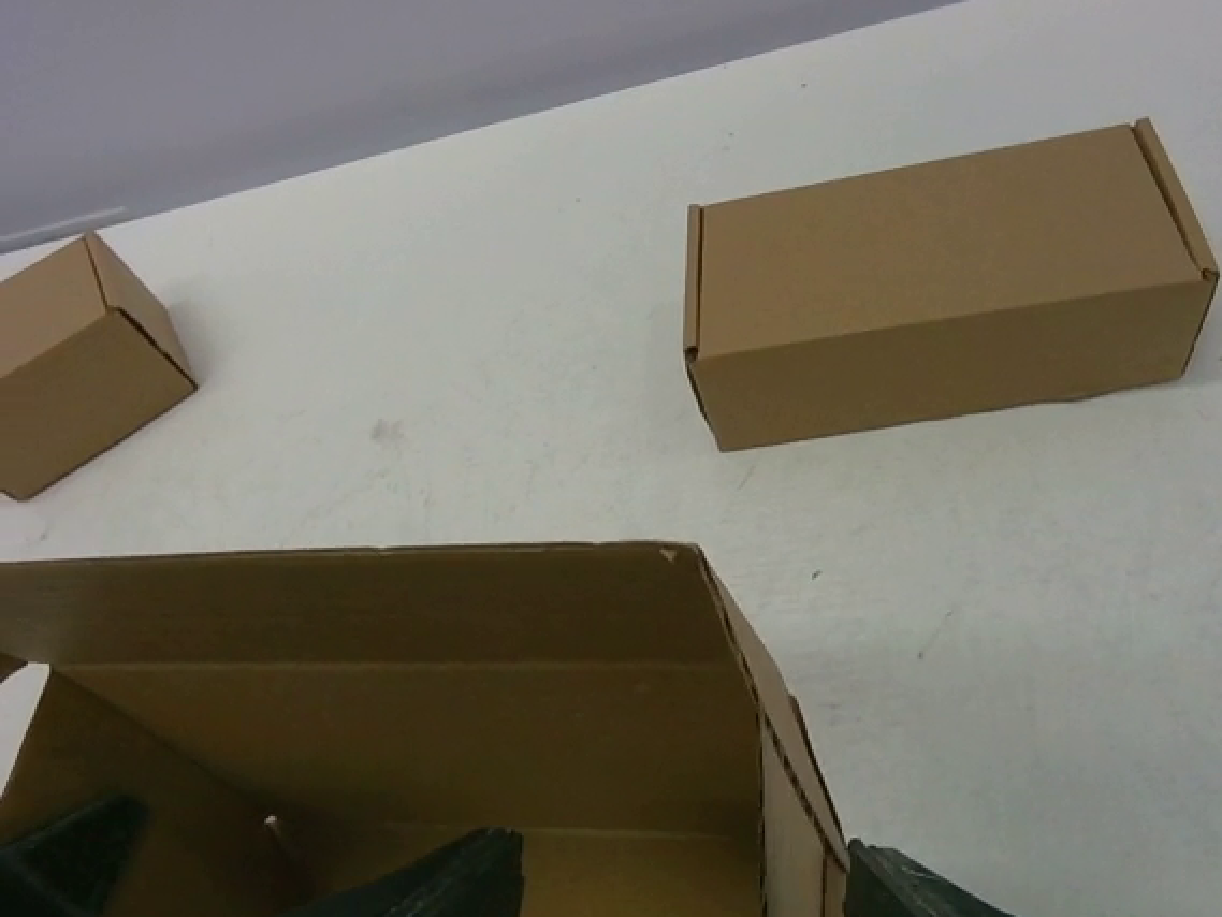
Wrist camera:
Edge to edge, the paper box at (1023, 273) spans 3.9 inches.
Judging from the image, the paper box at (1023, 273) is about 6.9 inches long.
